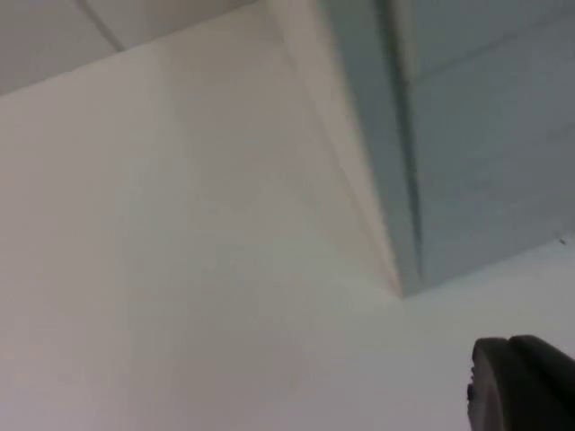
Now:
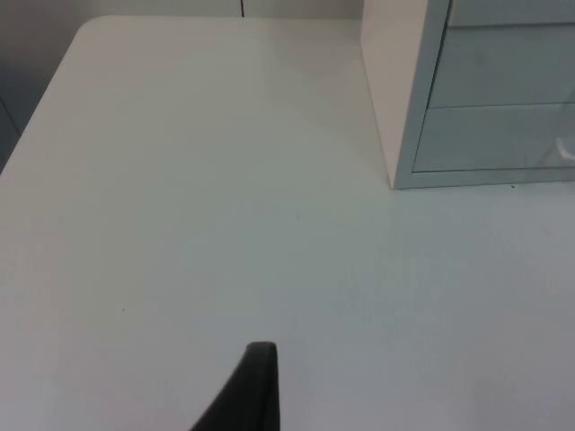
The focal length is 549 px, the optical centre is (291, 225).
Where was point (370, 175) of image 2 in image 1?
[367, 282]
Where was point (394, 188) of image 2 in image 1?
[404, 296]
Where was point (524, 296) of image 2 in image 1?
out of view
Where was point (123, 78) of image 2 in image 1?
[21, 213]
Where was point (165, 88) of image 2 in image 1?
[75, 213]
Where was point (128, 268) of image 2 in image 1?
out of view
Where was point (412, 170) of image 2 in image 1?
[422, 280]
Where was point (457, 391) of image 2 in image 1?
out of view
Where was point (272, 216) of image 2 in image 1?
[260, 394]
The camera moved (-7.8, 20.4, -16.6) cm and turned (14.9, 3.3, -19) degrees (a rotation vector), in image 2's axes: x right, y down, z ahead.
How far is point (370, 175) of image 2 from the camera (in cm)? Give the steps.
Match in image 1: (367, 282)
Lens distortion: small
Without the rotation = (367, 282) rotated by (-14.9, -3.3, 19) degrees = (291, 449)
Parallax in y = 449 - 175 = 274 px
Pixels from centre = 449 - 225 = 224 px
Depth = (focal length * move down - pixels from centre * move ahead) / parallax = (549 * 20.4 - 224 * (-16.6)) / 274 = (11199.6 - (-3718.4)) / 274 = 14918 / 274 = 54.4 cm
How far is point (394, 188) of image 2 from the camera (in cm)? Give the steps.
Match in image 1: (404, 296)
Lens distortion: small
Without the rotation = (404, 296) rotated by (-14.9, -3.3, 19) degrees = (324, 477)
Parallax in y = 477 - 188 = 289 px
Pixels from centre = 477 - 225 = 252 px
Depth = (focal length * move down - pixels from centre * move ahead) / parallax = (549 * 20.4 - 252 * (-16.6)) / 289 = (11199.6 - (-4183.2)) / 289 = 15382.8 / 289 = 53.2 cm
